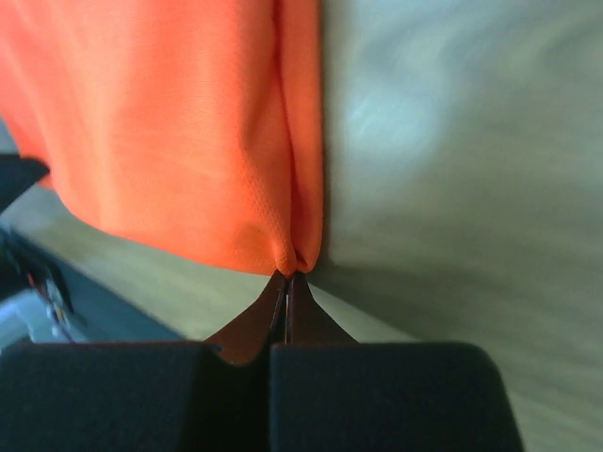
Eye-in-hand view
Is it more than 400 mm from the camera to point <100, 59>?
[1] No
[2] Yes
1
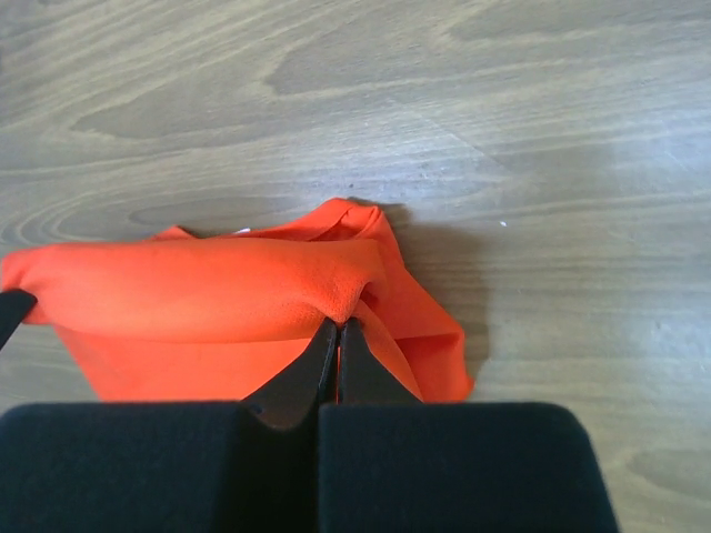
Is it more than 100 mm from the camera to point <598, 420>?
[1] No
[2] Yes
2
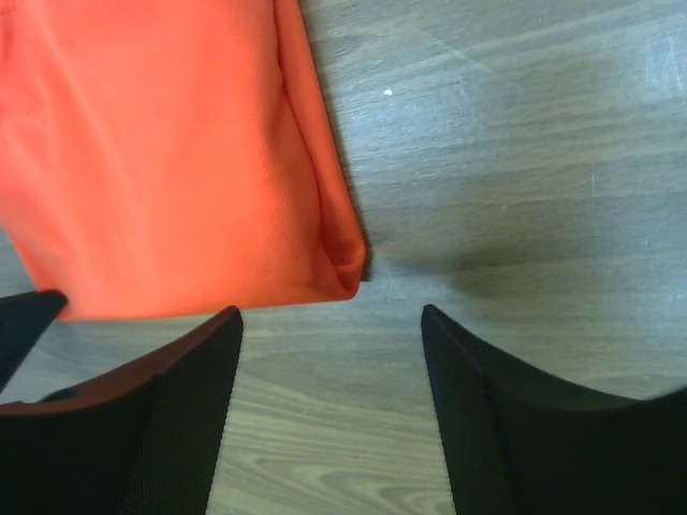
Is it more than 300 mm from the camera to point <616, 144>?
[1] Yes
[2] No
2
